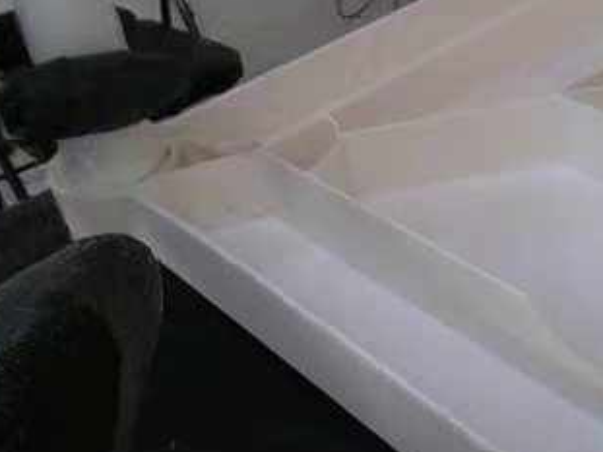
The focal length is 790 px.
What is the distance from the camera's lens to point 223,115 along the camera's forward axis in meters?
0.337

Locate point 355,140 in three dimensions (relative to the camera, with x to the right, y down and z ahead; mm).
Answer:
(22, -34, 310)

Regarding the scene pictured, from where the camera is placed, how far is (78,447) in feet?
0.255

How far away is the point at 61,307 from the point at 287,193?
0.693ft

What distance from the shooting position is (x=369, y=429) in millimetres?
233

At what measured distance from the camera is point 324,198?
10.53 inches

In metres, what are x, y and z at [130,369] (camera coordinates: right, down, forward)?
(-0.018, 0.015, 0.088)

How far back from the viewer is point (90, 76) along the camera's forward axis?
0.298 meters

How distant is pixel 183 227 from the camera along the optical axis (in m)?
0.281

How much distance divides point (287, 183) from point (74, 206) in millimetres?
91

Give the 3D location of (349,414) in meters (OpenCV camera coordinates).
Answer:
(0.014, 0.055, 0.237)

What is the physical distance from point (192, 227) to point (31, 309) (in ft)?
0.678

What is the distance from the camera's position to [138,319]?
91 mm

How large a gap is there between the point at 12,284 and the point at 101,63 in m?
0.236

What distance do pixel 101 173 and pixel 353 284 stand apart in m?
0.124

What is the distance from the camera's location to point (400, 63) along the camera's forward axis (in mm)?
357

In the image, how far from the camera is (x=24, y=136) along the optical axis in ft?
0.965

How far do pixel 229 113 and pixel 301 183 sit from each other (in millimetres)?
76
